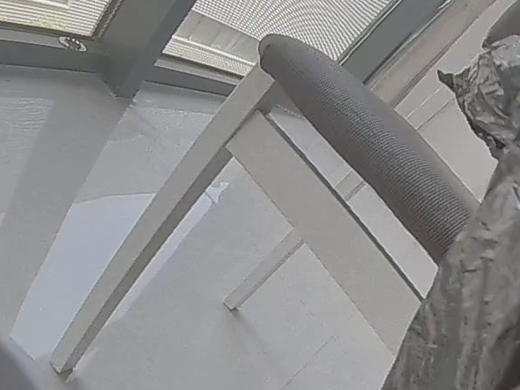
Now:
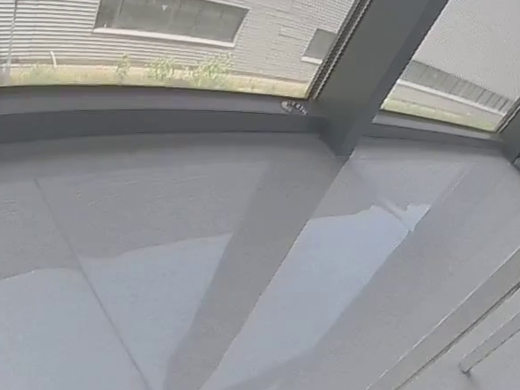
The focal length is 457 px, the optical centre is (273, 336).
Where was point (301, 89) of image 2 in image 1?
[87, 28]
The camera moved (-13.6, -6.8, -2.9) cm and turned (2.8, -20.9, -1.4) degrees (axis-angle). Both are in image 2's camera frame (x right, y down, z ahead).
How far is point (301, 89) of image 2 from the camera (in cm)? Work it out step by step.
Match in image 1: (87, 28)
Lens distortion: too large to triangulate
Estimated depth ≈ 105.7 cm
